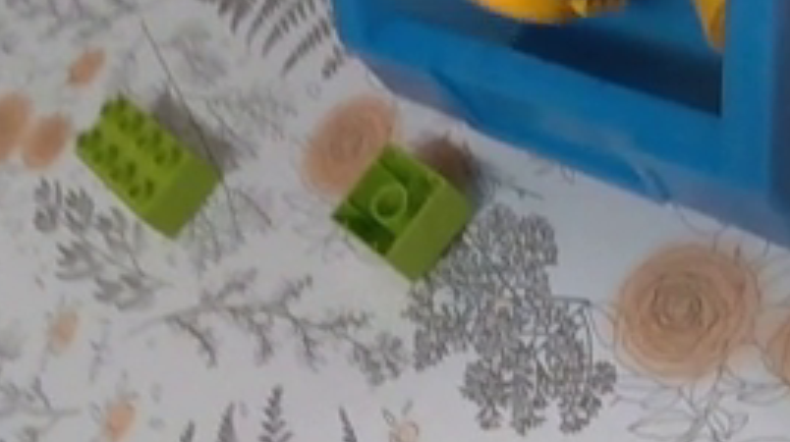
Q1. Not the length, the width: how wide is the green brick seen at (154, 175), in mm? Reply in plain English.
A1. The green brick seen at (154, 175) is roughly 29 millimetres across.

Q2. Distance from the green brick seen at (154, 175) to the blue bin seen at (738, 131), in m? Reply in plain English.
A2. Between the blue bin seen at (738, 131) and the green brick seen at (154, 175), the distance is 0.249 metres.

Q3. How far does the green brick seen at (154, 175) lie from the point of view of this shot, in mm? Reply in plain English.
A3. Relative to the camera, the green brick seen at (154, 175) sits at a depth of 438 millimetres.

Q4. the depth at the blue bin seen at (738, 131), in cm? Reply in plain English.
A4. The distance from the camera to the blue bin seen at (738, 131) is 25.5 centimetres.

